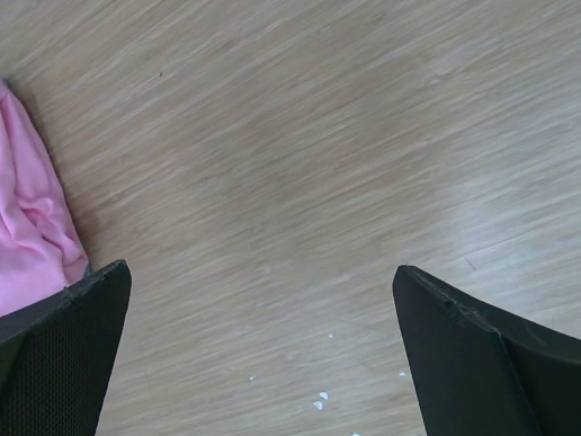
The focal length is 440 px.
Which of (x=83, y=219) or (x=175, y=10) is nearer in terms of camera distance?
(x=175, y=10)

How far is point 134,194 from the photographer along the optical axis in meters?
0.378

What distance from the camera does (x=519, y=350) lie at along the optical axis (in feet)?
0.259

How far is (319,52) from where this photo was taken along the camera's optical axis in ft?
1.044

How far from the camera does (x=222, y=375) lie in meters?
0.380

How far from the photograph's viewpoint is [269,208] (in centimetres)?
34.6

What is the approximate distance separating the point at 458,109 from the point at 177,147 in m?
0.215

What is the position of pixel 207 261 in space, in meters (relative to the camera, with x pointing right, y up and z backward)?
(-0.069, -0.037, -0.368)

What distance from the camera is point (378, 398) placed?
0.343 m

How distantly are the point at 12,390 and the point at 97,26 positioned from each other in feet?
1.193

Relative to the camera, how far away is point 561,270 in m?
0.295

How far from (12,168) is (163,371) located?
0.216 metres

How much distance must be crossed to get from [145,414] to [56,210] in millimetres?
205

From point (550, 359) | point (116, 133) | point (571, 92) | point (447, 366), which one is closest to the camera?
point (550, 359)

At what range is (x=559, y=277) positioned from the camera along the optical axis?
0.970 ft

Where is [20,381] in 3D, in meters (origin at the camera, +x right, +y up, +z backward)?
(-0.051, -0.031, -0.081)

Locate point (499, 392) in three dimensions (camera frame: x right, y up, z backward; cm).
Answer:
(4.0, -3.3, -8.5)

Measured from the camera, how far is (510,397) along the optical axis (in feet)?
0.267

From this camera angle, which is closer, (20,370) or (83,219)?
(20,370)

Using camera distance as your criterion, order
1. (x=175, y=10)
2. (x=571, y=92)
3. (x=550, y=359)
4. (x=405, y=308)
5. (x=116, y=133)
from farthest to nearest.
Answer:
(x=116, y=133)
(x=175, y=10)
(x=571, y=92)
(x=405, y=308)
(x=550, y=359)

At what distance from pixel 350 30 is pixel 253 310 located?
0.225 m

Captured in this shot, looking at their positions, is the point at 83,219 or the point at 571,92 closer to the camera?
the point at 571,92

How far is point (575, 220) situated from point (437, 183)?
0.291ft
